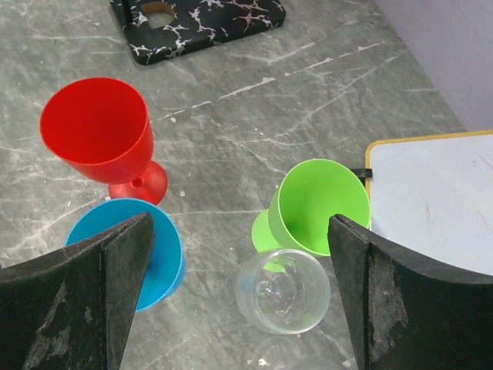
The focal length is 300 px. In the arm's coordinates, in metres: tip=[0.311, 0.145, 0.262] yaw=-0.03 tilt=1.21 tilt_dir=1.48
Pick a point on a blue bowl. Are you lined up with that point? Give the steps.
Blue bowl: pixel (168, 279)
Where the gripper would land, going straight down: (219, 258)
Offset right in the picture ≈ -0.047 m
Offset up in the picture ≈ -0.028 m
Picture right, in the arm's axes = (cos(yaw), sin(yaw)) = (cos(-0.03), sin(-0.03)) = (1.000, -0.030)
Picture up, in the arm's axes = (-sin(yaw), cos(yaw)) = (0.030, 1.000)
Move = offset right × picture right + offset up × picture up = -0.047 × (1.000, -0.030) + (-0.028) × (0.030, 1.000) = (-0.048, -0.027) m
New position = tip + move = (0.311, 0.145) + (-0.048, -0.027) = (0.263, 0.118) m
Length of the move = √((-0.048)² + (-0.027)²) = 0.055 m
Lined up (within 0.02 m)? 0.055 ≥ 0.02, so no
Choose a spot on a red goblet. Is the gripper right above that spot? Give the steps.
Red goblet: pixel (95, 125)
Where the gripper would land, going straight down: (219, 258)
Offset right in the picture ≈ -0.131 m
Offset up in the picture ≈ 0.114 m
Picture right, in the arm's axes = (cos(yaw), sin(yaw)) = (cos(-0.03), sin(-0.03)) = (1.000, -0.030)
Picture up, in the arm's axes = (-sin(yaw), cos(yaw)) = (0.030, 1.000)
Move = offset right × picture right + offset up × picture up = -0.131 × (1.000, -0.030) + 0.114 × (0.030, 1.000) = (-0.128, 0.118) m
New position = tip + move = (0.311, 0.145) + (-0.128, 0.118) = (0.183, 0.263) m
Length of the move = √((-0.128)² + 0.118²) = 0.174 m
Lined up (within 0.02 m)? 0.174 ≥ 0.02, so no
